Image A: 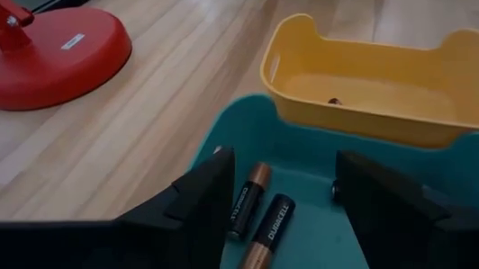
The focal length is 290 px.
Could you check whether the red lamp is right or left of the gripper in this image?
left
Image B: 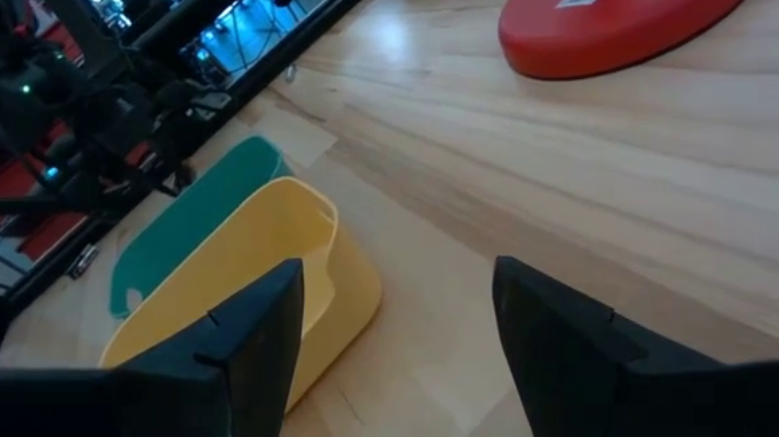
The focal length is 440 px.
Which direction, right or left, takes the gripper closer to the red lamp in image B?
right
